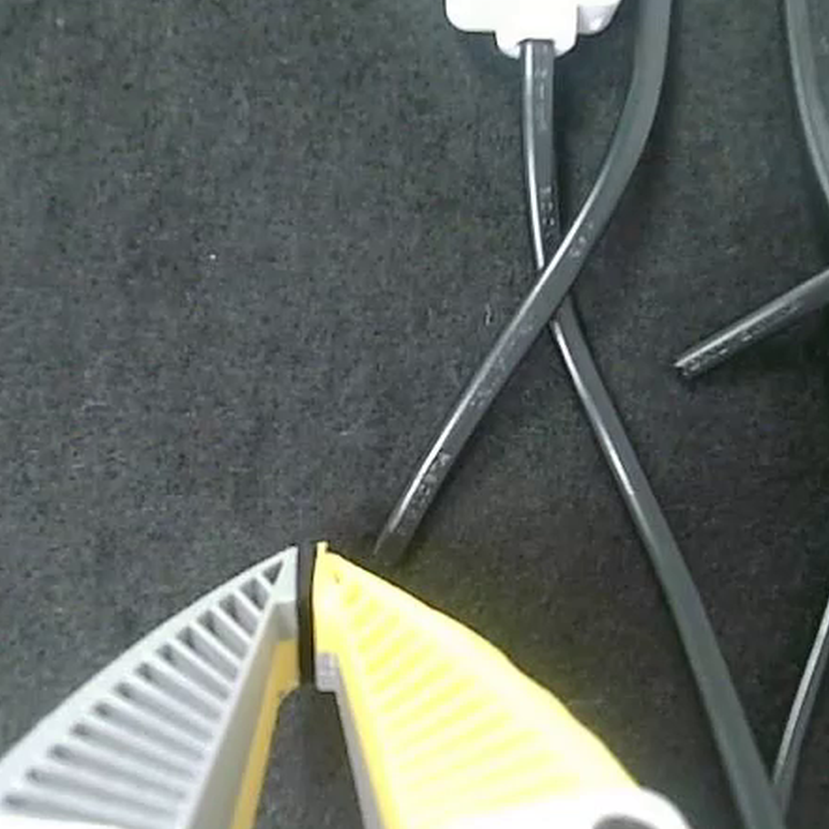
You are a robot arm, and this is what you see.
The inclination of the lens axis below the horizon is 84 deg.
